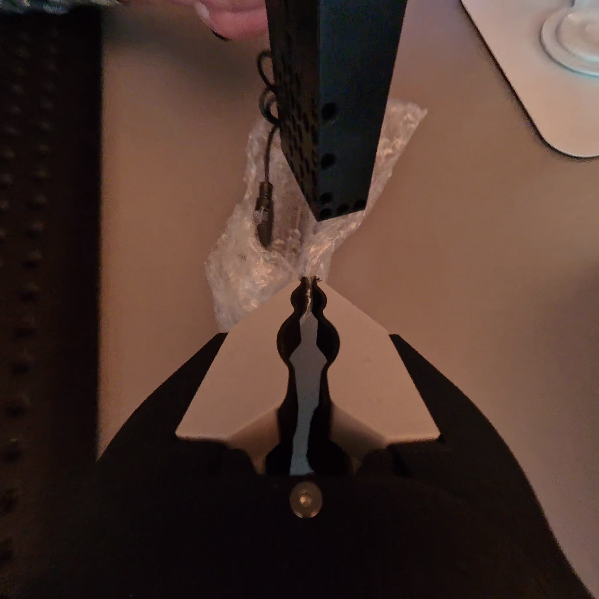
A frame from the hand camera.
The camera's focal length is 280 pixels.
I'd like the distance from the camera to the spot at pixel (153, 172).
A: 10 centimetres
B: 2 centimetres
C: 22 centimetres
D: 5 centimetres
C
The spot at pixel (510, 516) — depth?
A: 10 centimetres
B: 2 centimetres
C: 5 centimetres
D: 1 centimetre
C
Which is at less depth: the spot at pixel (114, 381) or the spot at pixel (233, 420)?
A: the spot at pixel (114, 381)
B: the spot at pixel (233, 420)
B
